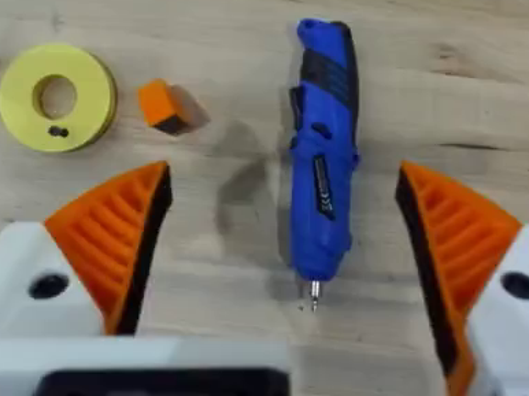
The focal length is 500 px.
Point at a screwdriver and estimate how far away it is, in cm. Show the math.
Pixel: (321, 143)
Edges: (324, 21), (324, 281)
Apparent size = 281 - 21 = 260 px
Physical size ~ 20.2 cm
Distance = focal length * physical size / apparent size = 500 * 20.2 / 260 = 38.8 cm
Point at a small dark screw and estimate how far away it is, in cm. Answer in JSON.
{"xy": [60, 132], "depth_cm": 39.7}
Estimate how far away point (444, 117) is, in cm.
42.9
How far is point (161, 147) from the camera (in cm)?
42.0
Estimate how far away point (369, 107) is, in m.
0.427
